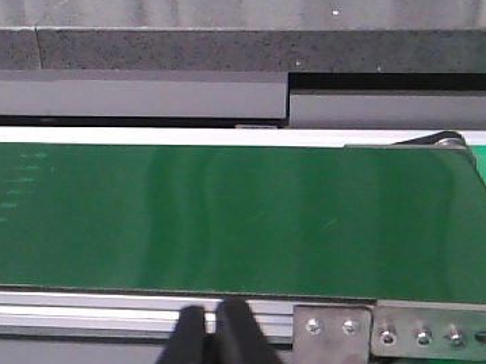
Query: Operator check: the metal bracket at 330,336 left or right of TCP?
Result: Easy: right.
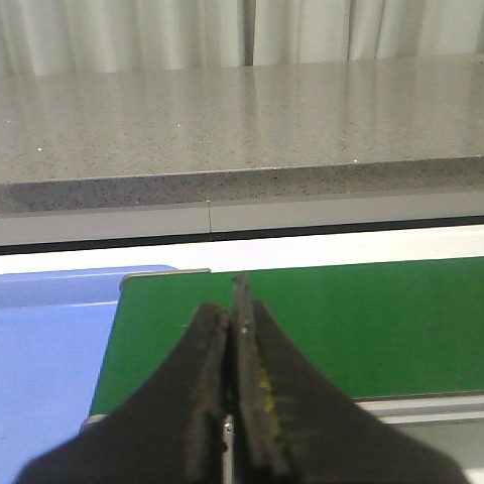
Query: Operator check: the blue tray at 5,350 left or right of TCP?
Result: Easy: left.
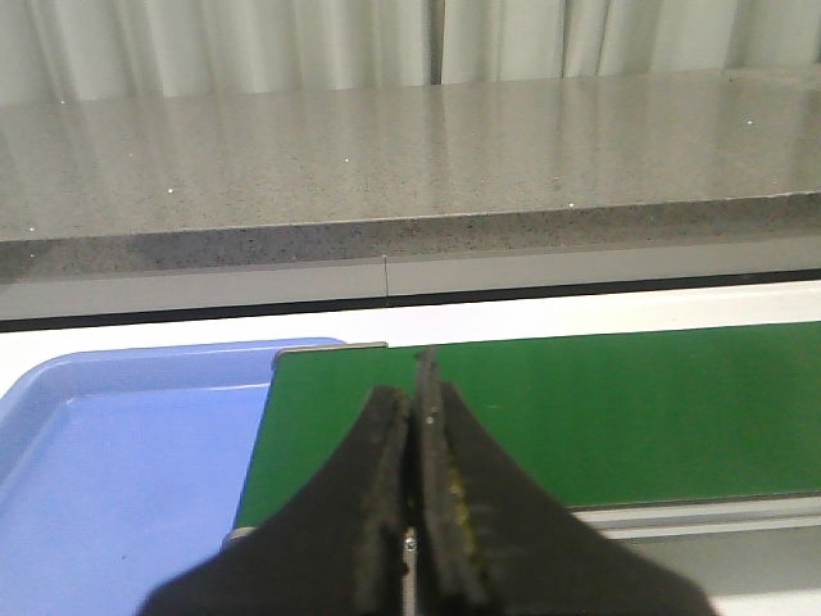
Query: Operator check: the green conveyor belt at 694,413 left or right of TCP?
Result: Easy: right.
